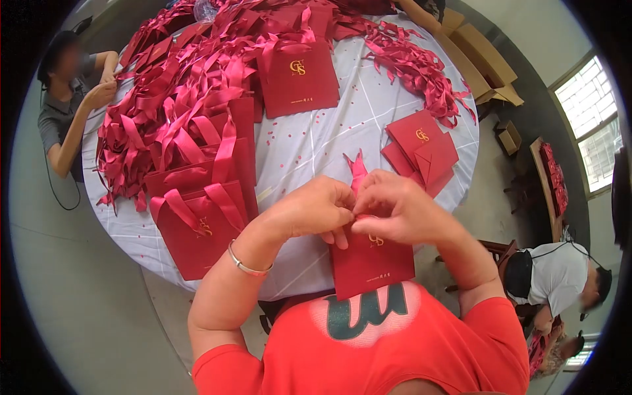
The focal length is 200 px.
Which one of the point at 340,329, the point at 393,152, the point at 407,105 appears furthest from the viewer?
the point at 407,105

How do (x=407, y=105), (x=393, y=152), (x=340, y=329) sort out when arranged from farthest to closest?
(x=407, y=105)
(x=393, y=152)
(x=340, y=329)

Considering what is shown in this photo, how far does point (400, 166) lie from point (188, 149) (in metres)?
0.345

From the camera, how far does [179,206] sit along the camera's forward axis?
0.200m

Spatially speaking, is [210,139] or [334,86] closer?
[210,139]

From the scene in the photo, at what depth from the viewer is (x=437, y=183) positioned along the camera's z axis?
0.361 m

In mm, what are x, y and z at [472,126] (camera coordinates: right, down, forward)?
(452, -219, 451)

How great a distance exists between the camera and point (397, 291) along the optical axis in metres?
0.257

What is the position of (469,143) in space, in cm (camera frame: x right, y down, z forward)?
(40.6, -15.4, 42.7)

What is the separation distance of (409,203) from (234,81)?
0.973ft

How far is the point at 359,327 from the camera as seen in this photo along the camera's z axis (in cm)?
21.3

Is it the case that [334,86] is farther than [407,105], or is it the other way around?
[407,105]

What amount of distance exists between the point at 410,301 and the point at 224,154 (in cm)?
30.5

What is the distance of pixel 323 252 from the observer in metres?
0.305

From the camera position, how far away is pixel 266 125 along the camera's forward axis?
0.333 metres

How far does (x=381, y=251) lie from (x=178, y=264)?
1.027 ft

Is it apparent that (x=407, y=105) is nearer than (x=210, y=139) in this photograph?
No

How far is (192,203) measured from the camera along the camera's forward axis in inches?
8.33

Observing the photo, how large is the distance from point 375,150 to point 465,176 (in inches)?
9.94

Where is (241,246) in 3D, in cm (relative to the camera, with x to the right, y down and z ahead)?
(-8.6, 5.0, 20.4)

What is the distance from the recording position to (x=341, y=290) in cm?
27.8

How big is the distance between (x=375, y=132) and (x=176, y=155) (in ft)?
1.122

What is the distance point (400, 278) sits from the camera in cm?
29.5
